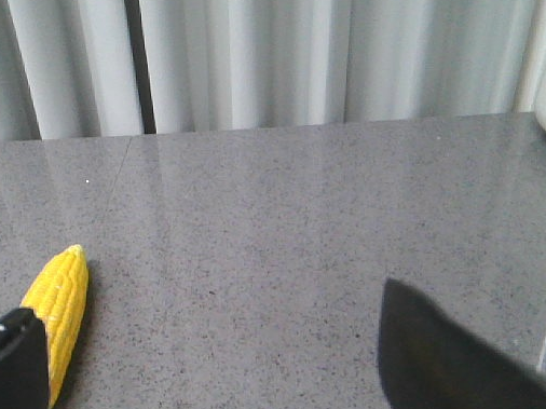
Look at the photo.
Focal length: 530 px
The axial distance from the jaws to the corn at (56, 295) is twenty-six centimetres.
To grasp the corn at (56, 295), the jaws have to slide left.
